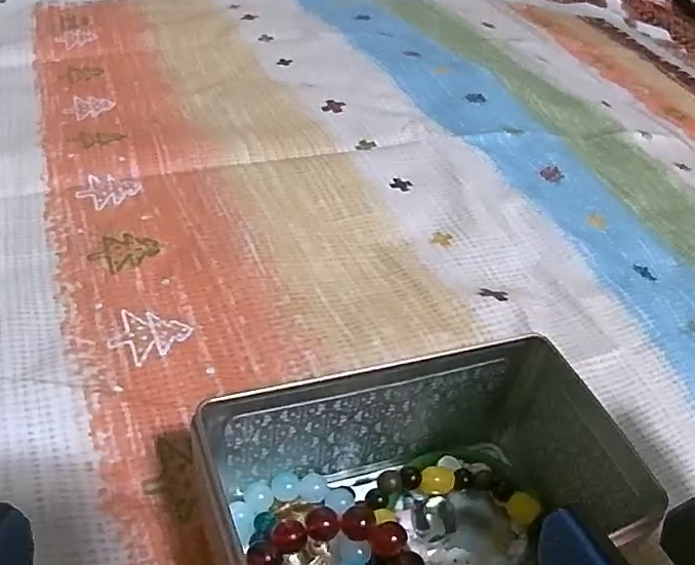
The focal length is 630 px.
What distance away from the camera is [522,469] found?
0.837 feet

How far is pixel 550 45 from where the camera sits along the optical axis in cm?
77.7

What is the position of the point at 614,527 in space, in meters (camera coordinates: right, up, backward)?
(0.100, -0.086, -0.203)

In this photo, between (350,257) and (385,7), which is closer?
(350,257)

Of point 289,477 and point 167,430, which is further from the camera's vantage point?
point 167,430

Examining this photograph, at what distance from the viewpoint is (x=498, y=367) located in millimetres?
245

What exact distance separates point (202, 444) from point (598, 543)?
125 mm

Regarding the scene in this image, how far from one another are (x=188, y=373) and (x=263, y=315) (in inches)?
2.16

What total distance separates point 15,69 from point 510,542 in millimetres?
556

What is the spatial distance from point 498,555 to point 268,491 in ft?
0.316

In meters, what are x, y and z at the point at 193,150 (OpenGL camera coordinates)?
(-0.108, 0.096, -0.435)

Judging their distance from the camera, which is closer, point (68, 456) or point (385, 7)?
point (68, 456)

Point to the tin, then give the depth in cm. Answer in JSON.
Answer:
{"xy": [428, 522], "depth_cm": 23.7}

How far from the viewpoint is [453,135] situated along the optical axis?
503 mm

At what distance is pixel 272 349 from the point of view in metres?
0.304

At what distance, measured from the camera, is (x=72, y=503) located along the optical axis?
0.219 meters

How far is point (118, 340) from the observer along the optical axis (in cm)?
29.1

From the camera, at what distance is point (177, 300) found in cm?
32.0
